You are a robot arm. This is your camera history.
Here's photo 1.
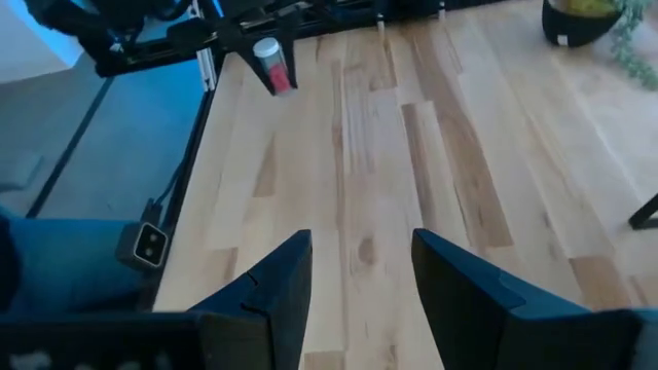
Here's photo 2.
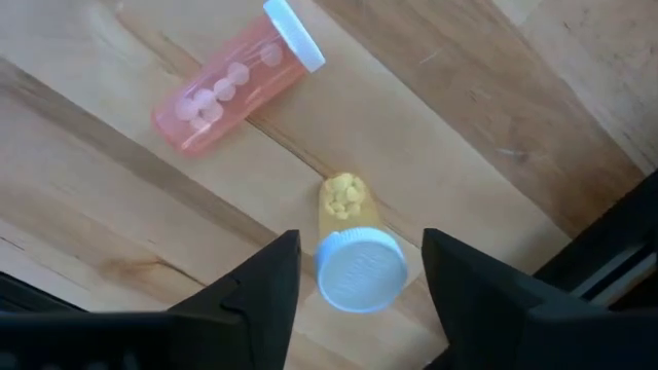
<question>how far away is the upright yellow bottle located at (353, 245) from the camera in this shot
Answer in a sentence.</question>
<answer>The depth is 3.8 inches.</answer>
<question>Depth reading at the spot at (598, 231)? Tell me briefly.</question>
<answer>Maybe 6.6 inches.</answer>
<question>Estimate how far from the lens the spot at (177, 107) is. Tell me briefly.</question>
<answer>5.4 inches or so.</answer>
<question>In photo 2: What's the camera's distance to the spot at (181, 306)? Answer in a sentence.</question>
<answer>That's 2.4 inches.</answer>
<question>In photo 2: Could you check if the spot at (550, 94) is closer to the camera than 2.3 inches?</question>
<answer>No.</answer>
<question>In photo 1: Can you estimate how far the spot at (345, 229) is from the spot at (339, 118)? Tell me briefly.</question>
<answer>Just about 7.3 inches.</answer>
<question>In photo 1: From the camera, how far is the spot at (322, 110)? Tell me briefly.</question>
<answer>Roughly 20.4 inches from the viewpoint.</answer>
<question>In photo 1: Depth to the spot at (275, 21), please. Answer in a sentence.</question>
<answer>The depth is 13.3 inches.</answer>
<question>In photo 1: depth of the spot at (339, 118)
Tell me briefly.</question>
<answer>About 19.7 inches.</answer>
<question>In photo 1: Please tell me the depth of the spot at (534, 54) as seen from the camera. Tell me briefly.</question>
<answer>Somewhere near 19.6 inches.</answer>
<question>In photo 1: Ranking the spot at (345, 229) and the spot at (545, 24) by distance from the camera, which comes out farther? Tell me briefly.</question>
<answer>the spot at (545, 24)</answer>
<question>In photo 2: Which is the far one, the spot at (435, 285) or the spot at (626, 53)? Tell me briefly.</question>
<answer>the spot at (626, 53)</answer>
